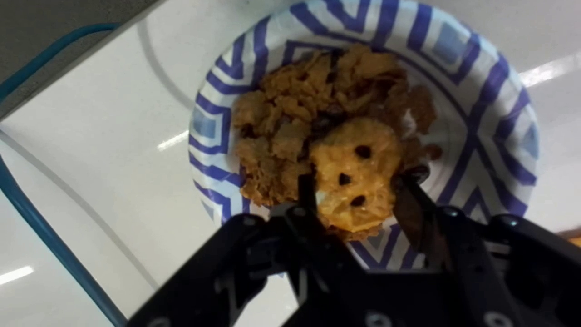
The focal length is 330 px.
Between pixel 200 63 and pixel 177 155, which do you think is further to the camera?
pixel 177 155

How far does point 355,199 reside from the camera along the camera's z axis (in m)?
0.165

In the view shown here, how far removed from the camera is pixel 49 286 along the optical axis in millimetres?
323

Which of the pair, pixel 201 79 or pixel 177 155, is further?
pixel 177 155

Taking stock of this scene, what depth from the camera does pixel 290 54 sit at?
0.450 feet

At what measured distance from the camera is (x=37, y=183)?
0.249 metres

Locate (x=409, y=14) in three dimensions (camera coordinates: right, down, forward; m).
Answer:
(0.039, -0.050, 0.111)

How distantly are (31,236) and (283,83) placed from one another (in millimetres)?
282

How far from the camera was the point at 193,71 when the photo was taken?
179mm

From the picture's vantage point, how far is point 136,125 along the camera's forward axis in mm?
205

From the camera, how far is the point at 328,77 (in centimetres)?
15.1

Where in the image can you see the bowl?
(494, 118)

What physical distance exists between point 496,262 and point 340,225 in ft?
0.235

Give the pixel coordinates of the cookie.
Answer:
(357, 170)

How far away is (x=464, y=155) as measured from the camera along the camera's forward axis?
15.8cm

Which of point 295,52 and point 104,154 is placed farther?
point 104,154

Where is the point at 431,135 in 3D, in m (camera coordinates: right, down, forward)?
(0.068, -0.014, 0.164)

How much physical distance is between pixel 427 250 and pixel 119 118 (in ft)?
0.611

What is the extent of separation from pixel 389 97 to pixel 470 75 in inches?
1.61
